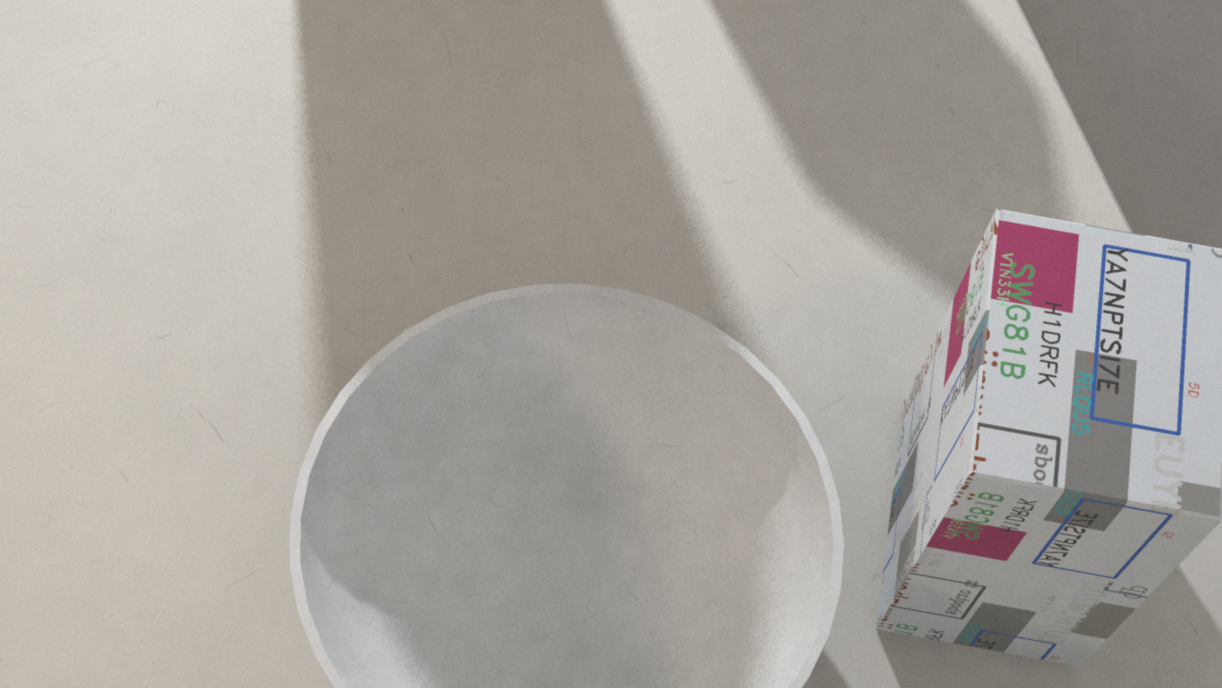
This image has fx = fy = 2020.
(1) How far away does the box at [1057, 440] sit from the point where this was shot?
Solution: around 515 mm
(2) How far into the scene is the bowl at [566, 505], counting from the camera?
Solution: around 639 mm
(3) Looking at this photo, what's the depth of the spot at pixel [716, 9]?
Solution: around 726 mm
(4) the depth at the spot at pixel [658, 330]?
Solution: around 616 mm
